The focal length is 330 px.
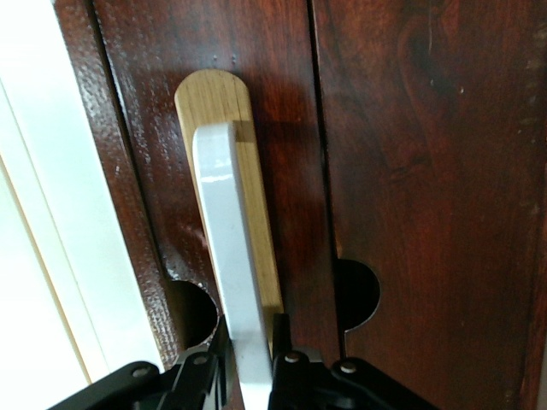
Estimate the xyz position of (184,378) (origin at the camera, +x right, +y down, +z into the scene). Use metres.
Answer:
(-0.028, 0.052, 0.101)

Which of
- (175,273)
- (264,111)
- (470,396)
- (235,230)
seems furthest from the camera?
(470,396)

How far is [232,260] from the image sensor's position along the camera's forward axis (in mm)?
120

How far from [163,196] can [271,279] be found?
2.42 inches

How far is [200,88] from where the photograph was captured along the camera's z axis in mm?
131

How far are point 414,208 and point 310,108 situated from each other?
67mm

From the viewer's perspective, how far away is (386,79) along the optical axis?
0.135 metres

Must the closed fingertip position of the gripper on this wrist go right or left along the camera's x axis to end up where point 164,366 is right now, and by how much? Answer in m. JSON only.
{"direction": "left", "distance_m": 0.048}

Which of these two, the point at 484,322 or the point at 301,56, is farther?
the point at 484,322

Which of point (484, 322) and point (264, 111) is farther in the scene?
point (484, 322)

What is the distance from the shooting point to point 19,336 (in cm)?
16.7

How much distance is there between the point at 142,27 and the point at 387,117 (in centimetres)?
10.4

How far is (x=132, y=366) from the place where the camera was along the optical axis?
108 millimetres

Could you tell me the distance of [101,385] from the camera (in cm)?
10.1

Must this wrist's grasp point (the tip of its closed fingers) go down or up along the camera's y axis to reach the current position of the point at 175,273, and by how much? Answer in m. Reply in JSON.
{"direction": "up", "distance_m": 0.022}

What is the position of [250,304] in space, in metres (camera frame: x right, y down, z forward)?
(-0.010, 0.036, 0.126)

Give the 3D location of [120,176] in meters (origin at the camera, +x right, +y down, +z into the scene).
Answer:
(-0.068, -0.015, 0.143)

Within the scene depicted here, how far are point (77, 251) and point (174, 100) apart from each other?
3.35 inches

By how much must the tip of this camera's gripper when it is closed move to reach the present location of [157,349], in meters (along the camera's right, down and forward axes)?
(-0.050, 0.021, 0.009)

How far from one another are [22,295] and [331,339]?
0.155 meters

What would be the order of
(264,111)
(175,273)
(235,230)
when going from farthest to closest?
(175,273) > (264,111) > (235,230)

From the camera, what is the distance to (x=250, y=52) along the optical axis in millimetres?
131

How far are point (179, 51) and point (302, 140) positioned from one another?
0.060 metres

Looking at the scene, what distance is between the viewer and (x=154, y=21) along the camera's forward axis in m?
0.126

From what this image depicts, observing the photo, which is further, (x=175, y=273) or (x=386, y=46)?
(x=175, y=273)

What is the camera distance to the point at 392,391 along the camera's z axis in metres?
0.095

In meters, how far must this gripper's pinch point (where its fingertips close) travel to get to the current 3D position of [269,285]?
0.022
